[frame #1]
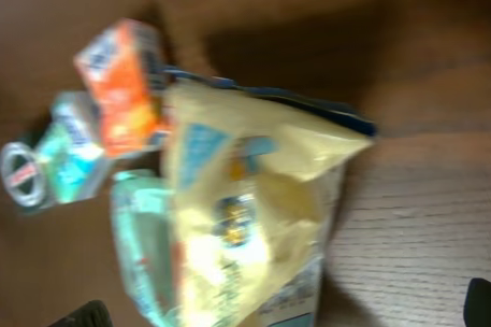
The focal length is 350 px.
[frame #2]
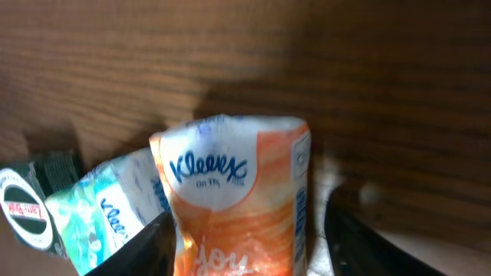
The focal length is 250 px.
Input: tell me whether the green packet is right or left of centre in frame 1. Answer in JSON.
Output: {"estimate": "left"}
